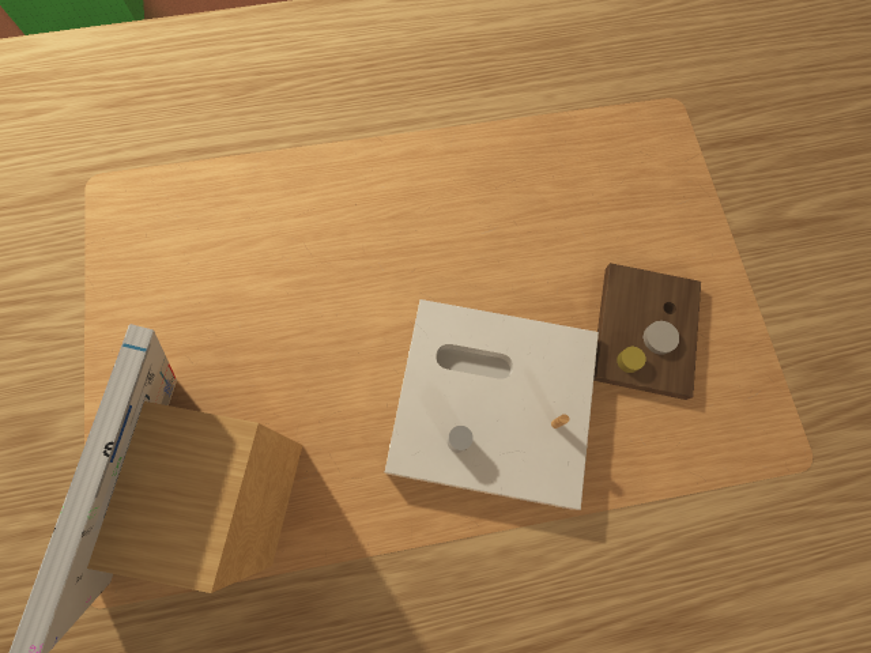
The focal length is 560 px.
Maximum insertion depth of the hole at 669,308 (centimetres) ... 0.7cm
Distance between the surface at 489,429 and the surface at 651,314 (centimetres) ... 16.0cm
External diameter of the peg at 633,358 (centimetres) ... 1.8cm
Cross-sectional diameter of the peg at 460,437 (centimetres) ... 1.6cm
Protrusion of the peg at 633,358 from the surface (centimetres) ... 1.1cm
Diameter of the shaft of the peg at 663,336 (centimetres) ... 2.5cm
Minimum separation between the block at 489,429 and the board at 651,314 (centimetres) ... 0.4cm
